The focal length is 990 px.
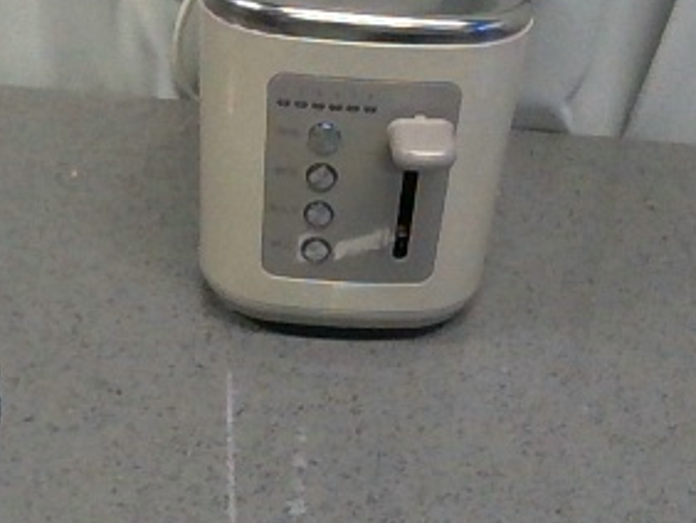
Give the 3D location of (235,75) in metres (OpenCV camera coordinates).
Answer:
(-0.049, -0.082, 0.428)

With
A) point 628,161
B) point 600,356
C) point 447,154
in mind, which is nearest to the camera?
point 447,154

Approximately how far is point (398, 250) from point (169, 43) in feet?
1.05

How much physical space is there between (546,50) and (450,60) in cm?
27.6

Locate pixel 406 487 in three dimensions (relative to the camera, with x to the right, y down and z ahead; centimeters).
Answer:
(2.5, 9.9, 44.2)

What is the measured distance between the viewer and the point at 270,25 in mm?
409

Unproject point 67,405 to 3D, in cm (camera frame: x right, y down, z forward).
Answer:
(-13.2, 6.8, 46.3)

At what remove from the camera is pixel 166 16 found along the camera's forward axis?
2.302ft

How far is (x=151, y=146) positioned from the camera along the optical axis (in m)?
0.67

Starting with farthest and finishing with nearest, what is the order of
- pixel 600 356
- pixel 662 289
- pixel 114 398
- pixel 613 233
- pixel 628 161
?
pixel 628 161
pixel 613 233
pixel 662 289
pixel 600 356
pixel 114 398

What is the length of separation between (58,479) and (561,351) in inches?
10.33

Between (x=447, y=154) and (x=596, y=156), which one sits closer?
(x=447, y=154)

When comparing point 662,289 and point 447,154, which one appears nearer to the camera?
point 447,154

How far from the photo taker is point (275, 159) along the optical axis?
442 millimetres

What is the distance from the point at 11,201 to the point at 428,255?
0.28 meters

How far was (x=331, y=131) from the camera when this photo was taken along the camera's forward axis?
0.43 m

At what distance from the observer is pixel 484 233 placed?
49.3 centimetres

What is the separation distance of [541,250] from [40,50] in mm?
392

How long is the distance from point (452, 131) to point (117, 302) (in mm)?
215

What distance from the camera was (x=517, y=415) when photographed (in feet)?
1.59

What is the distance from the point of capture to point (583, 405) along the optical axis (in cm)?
49.4

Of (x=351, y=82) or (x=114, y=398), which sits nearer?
(x=351, y=82)

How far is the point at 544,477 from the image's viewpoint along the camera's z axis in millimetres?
454
